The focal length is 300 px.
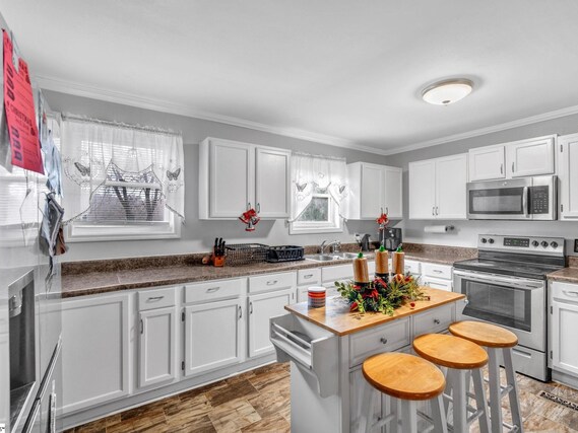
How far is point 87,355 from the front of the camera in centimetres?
215

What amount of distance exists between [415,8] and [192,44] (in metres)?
1.37

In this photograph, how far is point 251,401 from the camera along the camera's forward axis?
7.95 feet

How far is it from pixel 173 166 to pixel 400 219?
343 cm

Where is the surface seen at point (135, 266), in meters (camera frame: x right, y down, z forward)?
(-1.40, 0.46, 2.85)

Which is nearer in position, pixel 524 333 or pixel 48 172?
pixel 48 172

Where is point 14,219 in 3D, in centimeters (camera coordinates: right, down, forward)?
(-73, 1, 84)

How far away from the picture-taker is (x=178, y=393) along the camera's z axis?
8.34 ft

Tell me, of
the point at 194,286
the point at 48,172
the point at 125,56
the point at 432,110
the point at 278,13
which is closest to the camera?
the point at 48,172

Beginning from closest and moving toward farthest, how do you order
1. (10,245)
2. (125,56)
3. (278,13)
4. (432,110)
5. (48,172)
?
(10,245) → (48,172) → (278,13) → (125,56) → (432,110)

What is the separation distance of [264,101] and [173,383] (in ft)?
8.56

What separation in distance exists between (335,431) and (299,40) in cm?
226

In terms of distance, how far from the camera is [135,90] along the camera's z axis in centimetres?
272

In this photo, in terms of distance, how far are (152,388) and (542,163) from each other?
13.4 feet

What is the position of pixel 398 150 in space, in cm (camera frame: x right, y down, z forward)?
(176, -105, 475)

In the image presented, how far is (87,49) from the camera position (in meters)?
2.08

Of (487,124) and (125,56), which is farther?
(487,124)

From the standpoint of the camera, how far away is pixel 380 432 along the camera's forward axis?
5.48ft

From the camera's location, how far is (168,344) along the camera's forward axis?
2471 millimetres

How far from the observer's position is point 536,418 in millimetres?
2117

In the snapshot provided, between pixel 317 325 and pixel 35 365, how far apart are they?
115cm

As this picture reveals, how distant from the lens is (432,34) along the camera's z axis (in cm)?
183

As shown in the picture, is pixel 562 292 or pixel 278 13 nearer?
pixel 278 13
